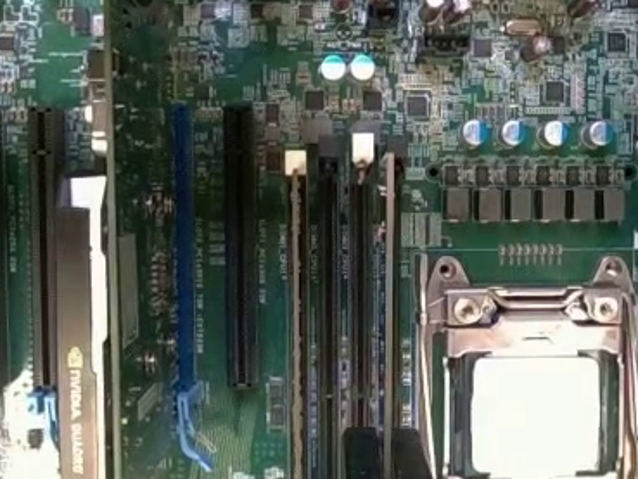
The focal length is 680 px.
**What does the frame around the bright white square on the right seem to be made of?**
It seems to be made of shiny metal.

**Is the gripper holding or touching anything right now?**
Its dark fingertips appear to be on either side of a thin upright stick in one of the slots, though contact isn't clear.

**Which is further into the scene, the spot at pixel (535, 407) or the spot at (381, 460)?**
The spot at pixel (535, 407).

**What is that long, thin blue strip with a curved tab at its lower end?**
An expansion card slot

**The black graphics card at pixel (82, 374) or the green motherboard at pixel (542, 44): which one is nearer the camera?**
The black graphics card.

